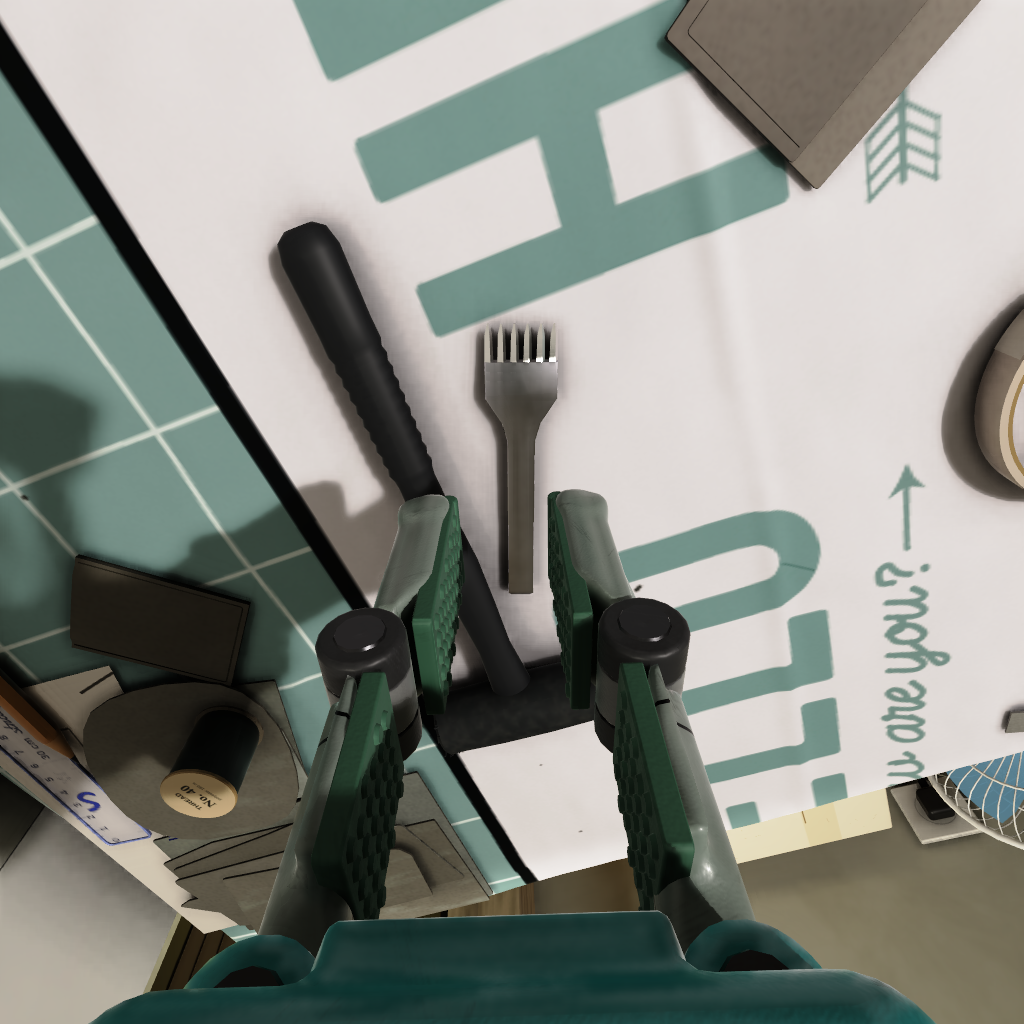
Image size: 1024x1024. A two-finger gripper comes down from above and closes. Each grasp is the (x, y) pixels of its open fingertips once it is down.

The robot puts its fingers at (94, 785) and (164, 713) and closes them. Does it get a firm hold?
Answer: No

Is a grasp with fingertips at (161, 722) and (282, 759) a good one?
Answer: Yes

